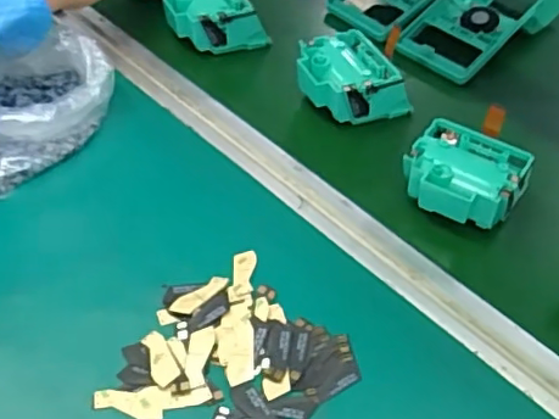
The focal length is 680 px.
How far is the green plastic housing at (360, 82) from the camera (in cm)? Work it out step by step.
Edges: (297, 78), (404, 79)
Actual size ≈ 8.5 cm
Apparent size = √((404 - 297)² + (79 - 78)²) = 107 px
Distance = focal length × actual size / apparent size = 680 × 8.5 / 107 = 54.0 cm
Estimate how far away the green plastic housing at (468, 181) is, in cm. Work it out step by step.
Edges: (404, 154), (519, 199)
Actual size ≈ 8.4 cm
Apparent size = √((519 - 404)² + (199 - 154)²) = 123 px
Distance = focal length × actual size / apparent size = 680 × 8.4 / 123 = 46.4 cm
